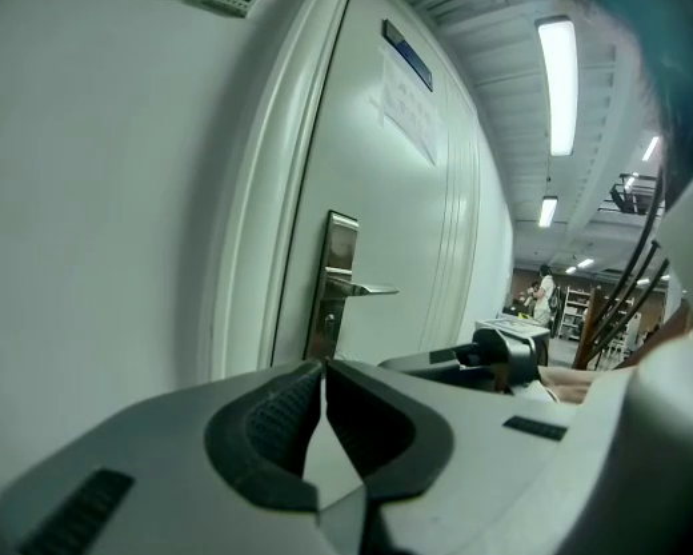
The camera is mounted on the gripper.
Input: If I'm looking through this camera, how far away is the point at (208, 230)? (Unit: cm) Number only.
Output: 21.3
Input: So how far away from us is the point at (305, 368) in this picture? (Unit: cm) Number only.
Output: 9.6
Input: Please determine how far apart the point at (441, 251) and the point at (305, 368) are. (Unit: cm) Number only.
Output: 70.4
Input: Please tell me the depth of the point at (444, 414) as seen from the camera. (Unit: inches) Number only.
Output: 2.4
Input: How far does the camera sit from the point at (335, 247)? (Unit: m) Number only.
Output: 0.345
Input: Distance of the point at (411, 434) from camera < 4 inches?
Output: yes
